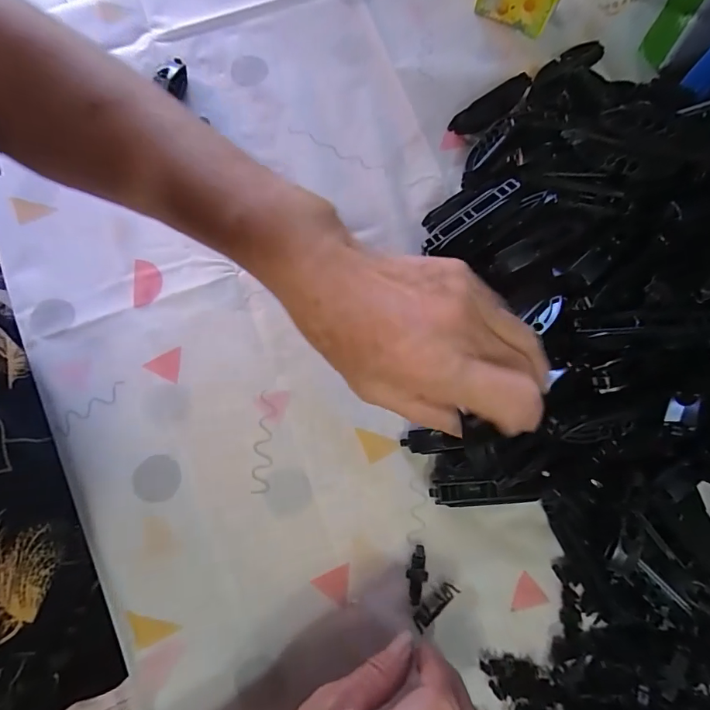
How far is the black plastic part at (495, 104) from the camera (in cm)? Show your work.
Edges: (455, 133), (531, 78)
Real span ≈ 7.9 cm
Span in pixels = √((531 - 455)² + (133 - 78)²) = 94 px
Focal length ≈ 440 px
Distance = focal length · real span / span in pixels = 440 · 7.9 / 94 = 37.0 cm
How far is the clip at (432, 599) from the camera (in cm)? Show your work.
Edges: (413, 549), (454, 598)
Real span ≈ 4.2 cm
Span in pixels = √((454 - 413)² + (598 - 549)²) = 64 px
Distance = focal length · real span / span in pixels = 440 · 4.2 / 64 = 28.9 cm
